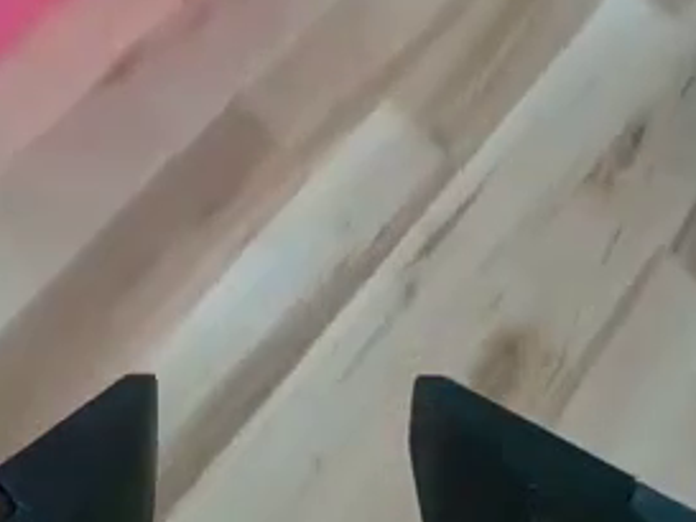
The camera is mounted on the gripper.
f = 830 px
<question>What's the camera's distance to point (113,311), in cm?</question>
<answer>29.5 centimetres, roughly.</answer>
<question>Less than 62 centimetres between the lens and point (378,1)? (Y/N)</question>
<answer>Y</answer>
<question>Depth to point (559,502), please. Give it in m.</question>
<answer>I'd say 0.074 metres.</answer>
